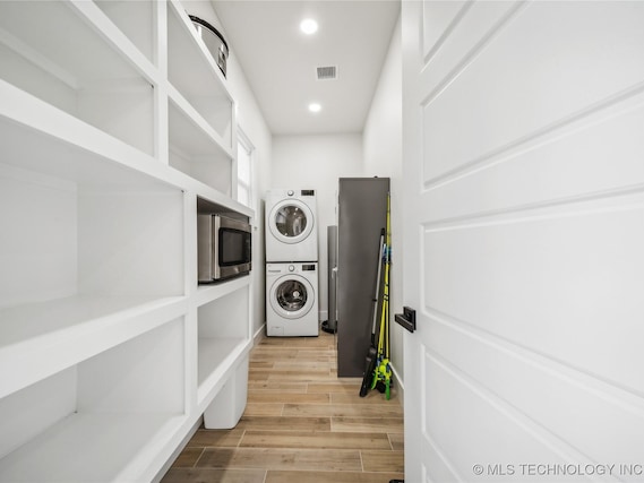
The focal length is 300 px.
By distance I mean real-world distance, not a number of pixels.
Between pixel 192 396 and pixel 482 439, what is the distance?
85 centimetres

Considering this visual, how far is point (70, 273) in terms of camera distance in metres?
0.97

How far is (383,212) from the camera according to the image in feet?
8.68

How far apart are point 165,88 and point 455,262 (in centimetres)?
103

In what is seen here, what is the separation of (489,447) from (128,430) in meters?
0.97

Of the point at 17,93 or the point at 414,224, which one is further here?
the point at 414,224

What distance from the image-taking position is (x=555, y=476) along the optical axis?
20.8 inches

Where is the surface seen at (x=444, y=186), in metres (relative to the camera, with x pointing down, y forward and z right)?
(-0.16, 0.87, 0.35)

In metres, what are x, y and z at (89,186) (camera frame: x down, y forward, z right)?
(-0.18, 0.97, -0.75)

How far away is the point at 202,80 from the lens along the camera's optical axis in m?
1.50

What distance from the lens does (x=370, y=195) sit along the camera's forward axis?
2654mm

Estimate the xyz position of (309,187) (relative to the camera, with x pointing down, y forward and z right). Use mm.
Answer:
(-804, 4502, -188)

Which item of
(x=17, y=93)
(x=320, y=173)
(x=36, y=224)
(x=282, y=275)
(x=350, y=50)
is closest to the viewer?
(x=17, y=93)

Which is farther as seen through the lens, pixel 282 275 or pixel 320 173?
pixel 320 173

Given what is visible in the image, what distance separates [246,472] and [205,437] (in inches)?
16.3

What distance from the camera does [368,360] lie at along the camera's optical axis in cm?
241

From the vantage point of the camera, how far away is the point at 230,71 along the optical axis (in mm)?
2563

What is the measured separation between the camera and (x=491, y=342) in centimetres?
69

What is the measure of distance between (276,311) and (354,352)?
144cm

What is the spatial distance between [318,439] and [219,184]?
1584mm

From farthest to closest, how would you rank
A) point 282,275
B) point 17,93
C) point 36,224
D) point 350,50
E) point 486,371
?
point 282,275
point 350,50
point 36,224
point 486,371
point 17,93

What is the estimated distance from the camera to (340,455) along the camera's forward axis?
1635 millimetres
